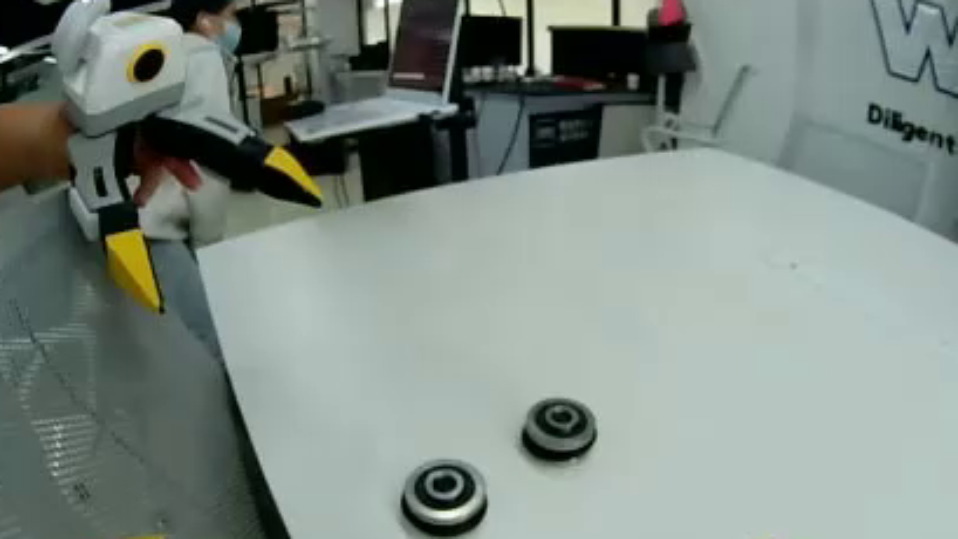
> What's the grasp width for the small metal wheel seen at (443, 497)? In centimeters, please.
4.3 centimetres
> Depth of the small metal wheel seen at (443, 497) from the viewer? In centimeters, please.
Estimated at 23.1 centimetres.
